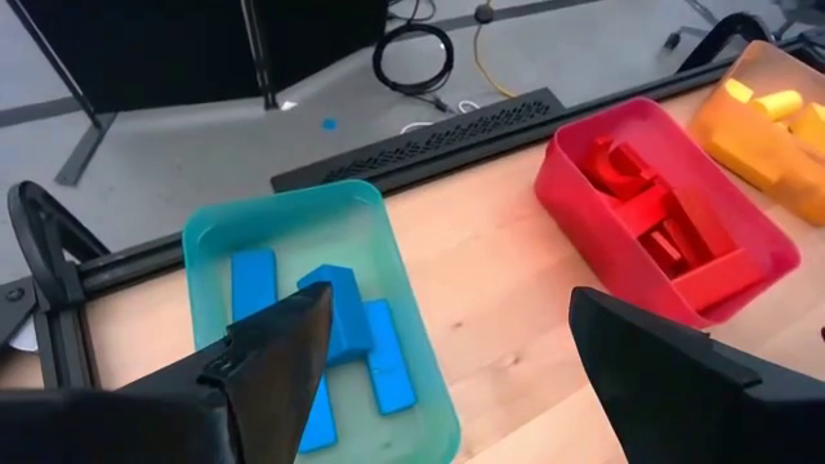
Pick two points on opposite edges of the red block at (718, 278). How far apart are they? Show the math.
True size ~ 2.8 cm
Endpoints: (710, 262), (727, 297)
Size in the image = sqrt((727 - 710)**2 + (297 - 262)**2) = 39 px
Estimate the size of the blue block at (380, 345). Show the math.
True size ~ 7.5 cm
Endpoints: (367, 302), (399, 409)
Size in the image = sqrt((399 - 367)**2 + (409 - 302)**2) = 112 px
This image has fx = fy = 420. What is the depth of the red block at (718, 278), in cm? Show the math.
Depth = focal length * true size / size in the image = 420 * 2.8 / 39 = 30.2 cm
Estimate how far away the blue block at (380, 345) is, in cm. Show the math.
Depth = focal length * true size / size in the image = 420 * 7.5 / 112 = 28.1 cm
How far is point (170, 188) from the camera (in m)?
1.262
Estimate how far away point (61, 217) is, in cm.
30.0
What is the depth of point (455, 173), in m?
0.387
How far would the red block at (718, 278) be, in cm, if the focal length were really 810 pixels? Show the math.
Depth = focal length * true size / size in the image = 810 * 2.8 / 39 = 58.2 cm
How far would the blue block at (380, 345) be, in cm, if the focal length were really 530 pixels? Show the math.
Depth = focal length * true size / size in the image = 530 * 7.5 / 112 = 35.5 cm
